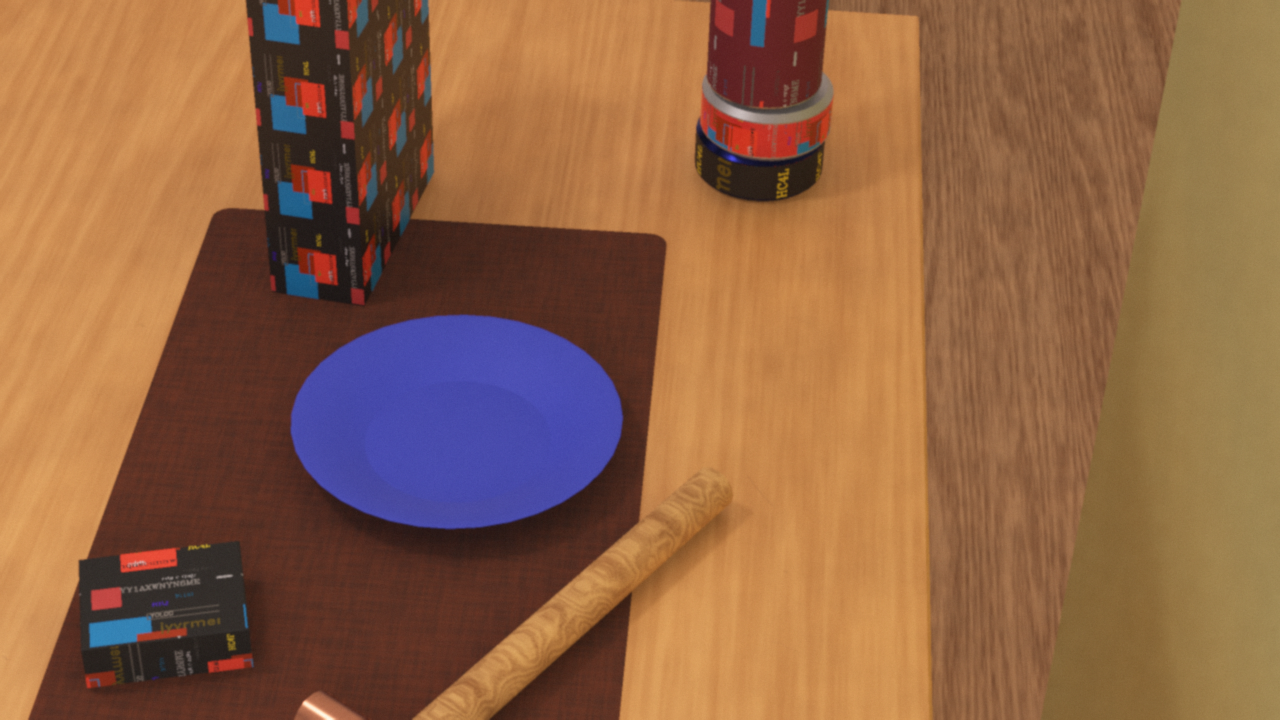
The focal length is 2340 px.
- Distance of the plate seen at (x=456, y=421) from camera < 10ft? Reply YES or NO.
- YES.
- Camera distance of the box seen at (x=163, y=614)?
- 3.9ft.
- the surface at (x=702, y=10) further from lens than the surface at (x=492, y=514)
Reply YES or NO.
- YES.
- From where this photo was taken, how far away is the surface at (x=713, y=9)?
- 4.8ft.
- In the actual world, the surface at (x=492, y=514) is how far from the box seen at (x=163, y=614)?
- 0.6ft.
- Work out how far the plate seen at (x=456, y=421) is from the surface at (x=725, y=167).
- 0.9ft.
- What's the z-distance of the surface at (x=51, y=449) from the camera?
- 4.3ft.
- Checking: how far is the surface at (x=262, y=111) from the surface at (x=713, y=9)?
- 1.0ft.
